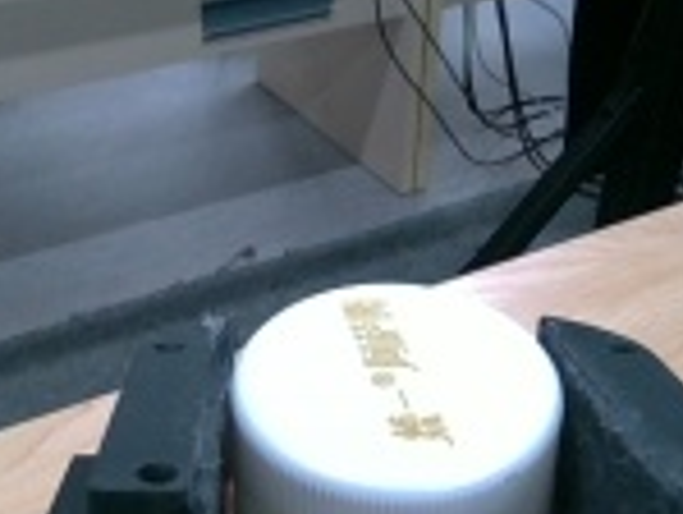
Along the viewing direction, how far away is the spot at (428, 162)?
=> Approximately 1774 millimetres.
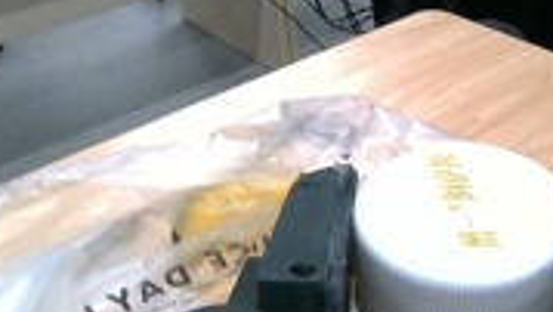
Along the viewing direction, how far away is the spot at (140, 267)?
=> Approximately 375 millimetres.
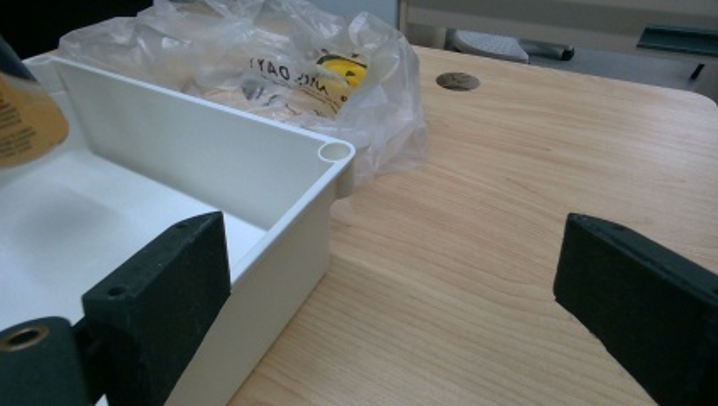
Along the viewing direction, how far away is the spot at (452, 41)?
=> Approximately 1877 millimetres.
